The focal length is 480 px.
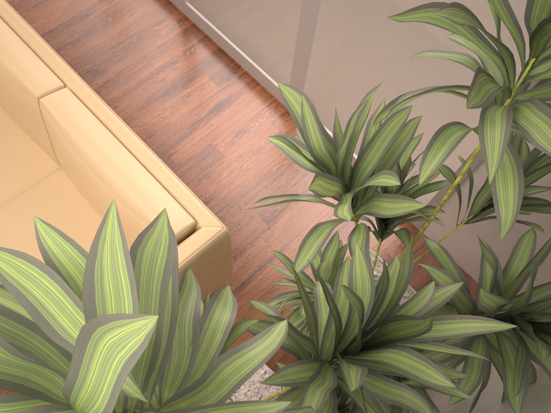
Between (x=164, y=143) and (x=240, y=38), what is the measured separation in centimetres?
76

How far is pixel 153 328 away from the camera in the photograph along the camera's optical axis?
0.37 meters

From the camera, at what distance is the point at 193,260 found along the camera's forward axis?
1740 millimetres

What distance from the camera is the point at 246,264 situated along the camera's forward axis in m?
2.55

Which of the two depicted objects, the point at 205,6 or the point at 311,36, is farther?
the point at 205,6

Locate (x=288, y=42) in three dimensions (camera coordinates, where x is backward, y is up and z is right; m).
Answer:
(-2.56, 0.84, 0.07)

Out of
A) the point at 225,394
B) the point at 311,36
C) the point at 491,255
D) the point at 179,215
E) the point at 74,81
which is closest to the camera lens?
the point at 225,394

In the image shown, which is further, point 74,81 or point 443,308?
point 74,81

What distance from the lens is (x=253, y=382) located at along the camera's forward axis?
6.68 ft

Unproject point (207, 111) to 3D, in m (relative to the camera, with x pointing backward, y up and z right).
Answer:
(-2.94, 0.56, -0.41)

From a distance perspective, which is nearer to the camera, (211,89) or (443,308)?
(443,308)

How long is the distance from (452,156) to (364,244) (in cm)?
100

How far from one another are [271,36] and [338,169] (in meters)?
1.55

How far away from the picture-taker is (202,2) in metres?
2.97

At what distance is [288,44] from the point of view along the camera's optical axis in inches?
101

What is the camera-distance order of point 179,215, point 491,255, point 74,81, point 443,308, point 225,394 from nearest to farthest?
point 225,394 → point 491,255 → point 443,308 → point 179,215 → point 74,81

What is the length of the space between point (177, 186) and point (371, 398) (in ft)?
3.47

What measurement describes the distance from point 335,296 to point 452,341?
327mm

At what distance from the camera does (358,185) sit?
54.4 inches

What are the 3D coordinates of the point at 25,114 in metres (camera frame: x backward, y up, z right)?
(-2.09, 0.39, -1.07)

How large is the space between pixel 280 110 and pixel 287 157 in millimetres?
329

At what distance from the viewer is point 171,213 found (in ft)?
5.75

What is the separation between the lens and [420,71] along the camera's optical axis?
2.00 metres
